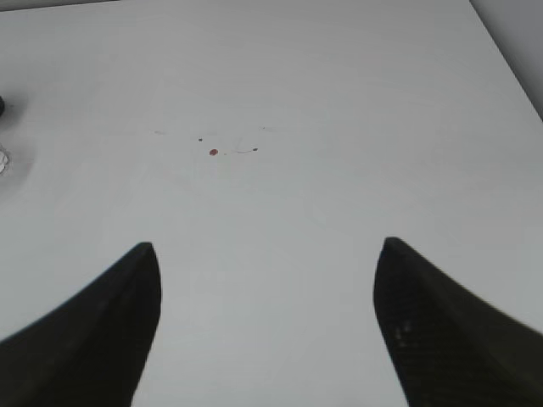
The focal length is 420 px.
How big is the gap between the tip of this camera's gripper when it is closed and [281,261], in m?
0.242

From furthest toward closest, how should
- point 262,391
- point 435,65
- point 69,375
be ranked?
point 435,65 > point 262,391 > point 69,375

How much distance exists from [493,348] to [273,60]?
496 mm

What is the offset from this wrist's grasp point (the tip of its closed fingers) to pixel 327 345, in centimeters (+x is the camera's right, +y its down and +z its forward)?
(4.2, 9.4, 19.6)

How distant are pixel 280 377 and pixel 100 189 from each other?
25.3 cm

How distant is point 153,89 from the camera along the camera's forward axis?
1.667 ft

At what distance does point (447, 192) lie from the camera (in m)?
0.392

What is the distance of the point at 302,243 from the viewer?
369 millimetres

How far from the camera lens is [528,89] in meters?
0.497

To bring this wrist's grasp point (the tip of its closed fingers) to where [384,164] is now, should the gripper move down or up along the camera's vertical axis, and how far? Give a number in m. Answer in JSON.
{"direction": "up", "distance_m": 0.049}

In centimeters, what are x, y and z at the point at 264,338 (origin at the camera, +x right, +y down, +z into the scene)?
(-0.7, 11.7, 32.3)

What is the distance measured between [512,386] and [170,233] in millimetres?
349

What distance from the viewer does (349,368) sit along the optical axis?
307 millimetres

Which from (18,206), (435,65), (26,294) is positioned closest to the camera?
(26,294)

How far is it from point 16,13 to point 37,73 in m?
0.175

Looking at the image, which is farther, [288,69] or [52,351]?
[288,69]

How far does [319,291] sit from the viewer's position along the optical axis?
343mm

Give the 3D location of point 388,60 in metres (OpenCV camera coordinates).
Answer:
(0.141, -0.156, 0.512)

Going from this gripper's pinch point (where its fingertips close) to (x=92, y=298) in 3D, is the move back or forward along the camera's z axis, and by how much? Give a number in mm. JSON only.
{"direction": "back", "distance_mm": 35}

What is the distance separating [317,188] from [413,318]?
0.308 m

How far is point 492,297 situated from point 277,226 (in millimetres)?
184

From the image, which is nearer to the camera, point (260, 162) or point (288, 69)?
point (260, 162)

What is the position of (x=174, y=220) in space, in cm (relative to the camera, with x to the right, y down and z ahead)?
(-9.3, 3.1, 39.3)

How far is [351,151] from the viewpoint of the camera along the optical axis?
16.90 inches

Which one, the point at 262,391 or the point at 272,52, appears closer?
the point at 262,391

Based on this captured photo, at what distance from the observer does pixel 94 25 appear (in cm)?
60.3

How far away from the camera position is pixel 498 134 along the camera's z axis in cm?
43.0
